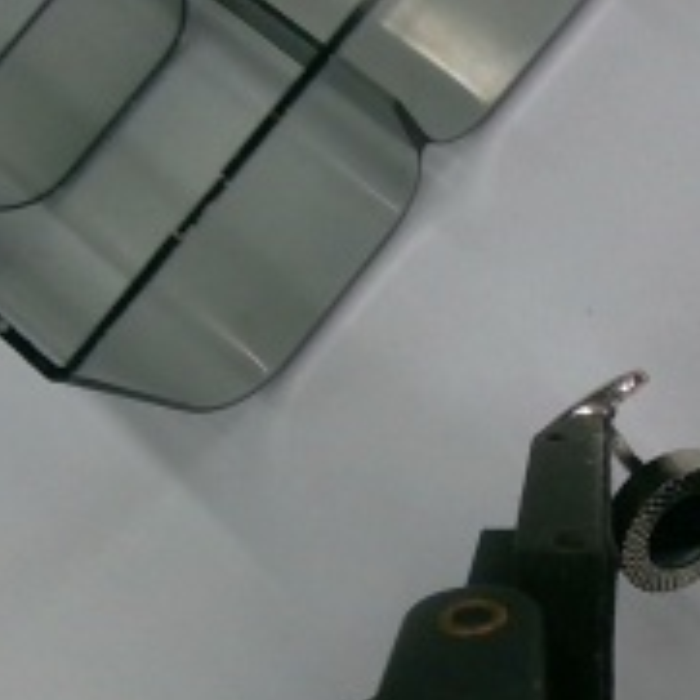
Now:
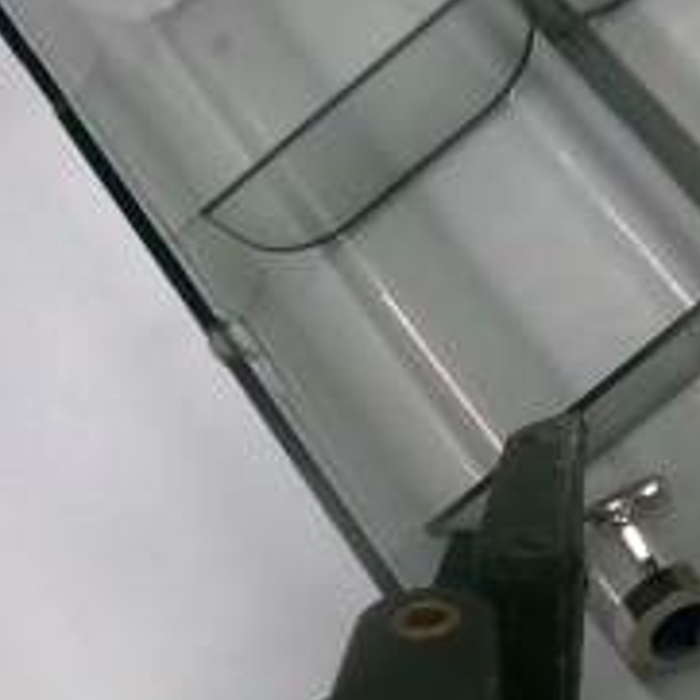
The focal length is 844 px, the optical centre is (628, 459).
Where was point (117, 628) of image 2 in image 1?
out of view
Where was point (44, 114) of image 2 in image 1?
out of view
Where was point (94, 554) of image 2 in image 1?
out of view
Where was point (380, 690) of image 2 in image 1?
on the gripper
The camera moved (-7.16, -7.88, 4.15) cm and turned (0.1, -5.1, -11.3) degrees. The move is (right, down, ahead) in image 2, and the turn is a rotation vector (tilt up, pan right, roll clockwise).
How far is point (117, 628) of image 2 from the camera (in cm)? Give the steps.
Match in image 1: out of view, so can't triangulate
Depth ≈ 14.3 cm
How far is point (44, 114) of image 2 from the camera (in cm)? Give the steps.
Match in image 1: out of view, so can't triangulate
Depth ≈ 16.0 cm
